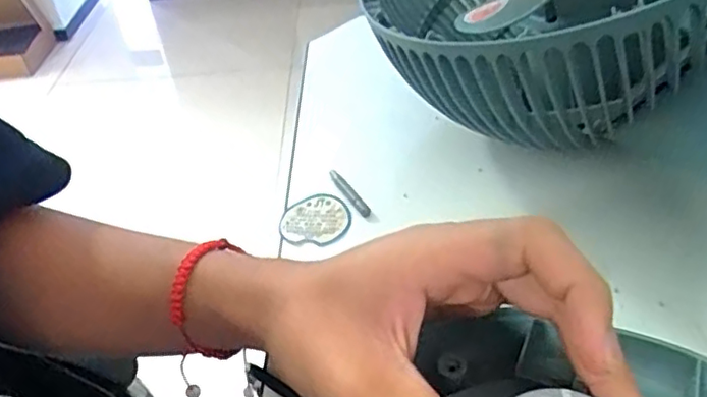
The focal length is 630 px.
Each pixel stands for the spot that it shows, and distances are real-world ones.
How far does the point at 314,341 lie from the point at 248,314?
0.044 metres

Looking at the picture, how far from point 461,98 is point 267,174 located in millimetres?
2004

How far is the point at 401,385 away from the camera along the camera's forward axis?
216 mm

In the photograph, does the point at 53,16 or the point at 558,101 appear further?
the point at 53,16

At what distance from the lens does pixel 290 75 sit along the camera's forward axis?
2.000m

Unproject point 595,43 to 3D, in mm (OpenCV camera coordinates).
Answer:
(108, -69, 282)

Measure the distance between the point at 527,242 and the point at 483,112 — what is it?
6.05 inches

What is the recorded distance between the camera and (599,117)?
12.60 inches

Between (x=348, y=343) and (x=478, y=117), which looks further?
(x=478, y=117)

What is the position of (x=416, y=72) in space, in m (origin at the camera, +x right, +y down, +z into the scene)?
(0.035, -0.070, 0.350)

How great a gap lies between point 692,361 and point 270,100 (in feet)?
6.519

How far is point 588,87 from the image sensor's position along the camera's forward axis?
305 mm

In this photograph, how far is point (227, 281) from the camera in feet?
0.919

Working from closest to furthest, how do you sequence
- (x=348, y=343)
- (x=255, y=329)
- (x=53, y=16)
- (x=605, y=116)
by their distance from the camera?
(x=348, y=343) → (x=255, y=329) → (x=605, y=116) → (x=53, y=16)

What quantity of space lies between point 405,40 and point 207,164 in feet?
7.373

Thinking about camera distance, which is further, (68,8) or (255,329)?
(68,8)

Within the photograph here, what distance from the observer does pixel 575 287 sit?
0.192 m

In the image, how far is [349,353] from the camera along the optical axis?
228 millimetres

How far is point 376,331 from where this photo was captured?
0.750 feet

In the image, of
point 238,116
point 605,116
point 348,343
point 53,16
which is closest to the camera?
point 348,343

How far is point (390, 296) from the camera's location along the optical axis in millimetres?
225

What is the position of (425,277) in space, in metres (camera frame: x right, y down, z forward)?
(0.024, 0.027, 0.214)

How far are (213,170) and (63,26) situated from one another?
2.391 feet
